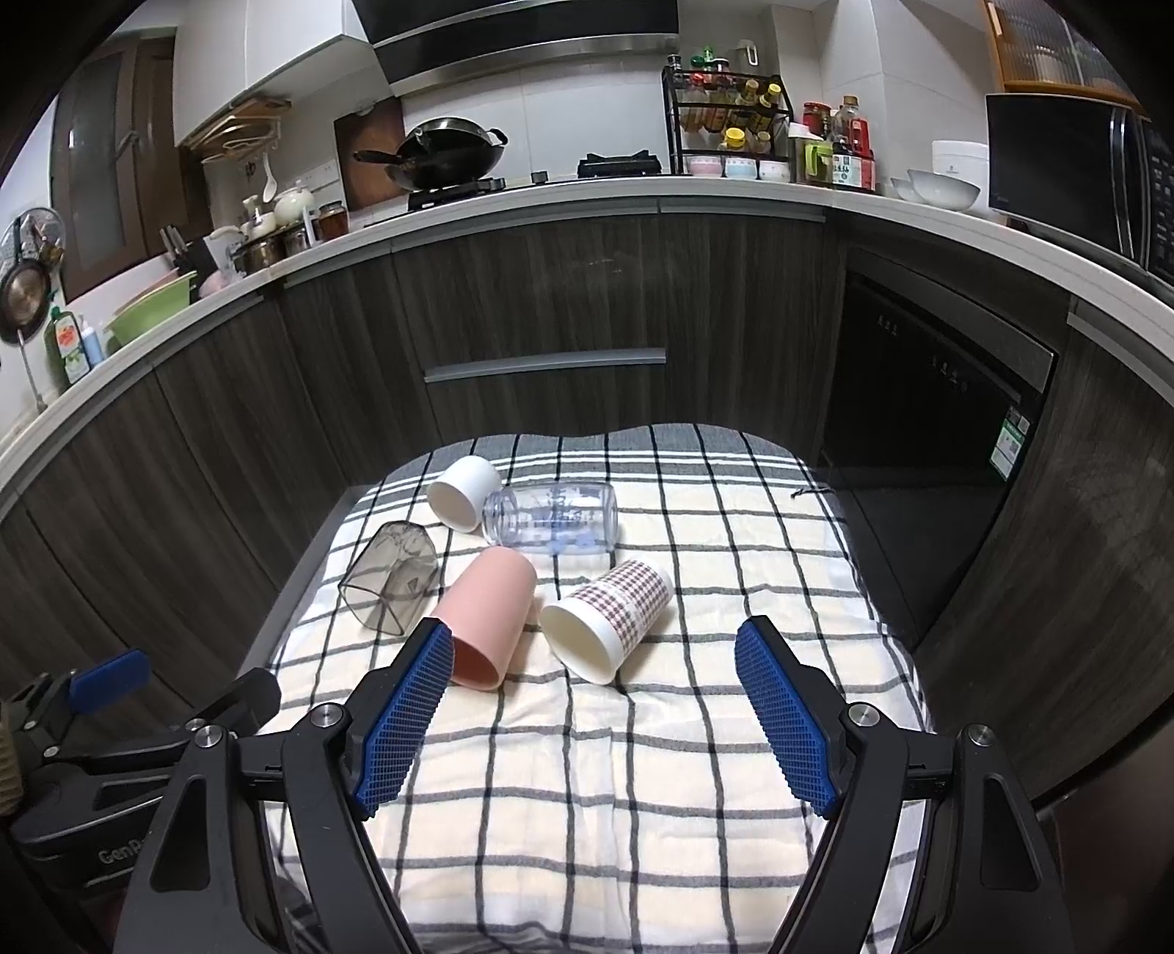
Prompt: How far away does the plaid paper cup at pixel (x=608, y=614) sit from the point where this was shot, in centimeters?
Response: 31.3 centimeters

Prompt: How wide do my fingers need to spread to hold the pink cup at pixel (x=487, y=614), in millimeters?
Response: 69 millimeters

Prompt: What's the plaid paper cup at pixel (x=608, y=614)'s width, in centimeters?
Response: 6.3 centimeters

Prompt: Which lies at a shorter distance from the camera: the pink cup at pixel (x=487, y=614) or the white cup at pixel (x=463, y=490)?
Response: the pink cup

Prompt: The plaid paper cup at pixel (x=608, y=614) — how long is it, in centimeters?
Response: 10.4 centimeters

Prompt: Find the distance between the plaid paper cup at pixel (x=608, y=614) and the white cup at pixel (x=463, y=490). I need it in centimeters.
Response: 22.1 centimeters

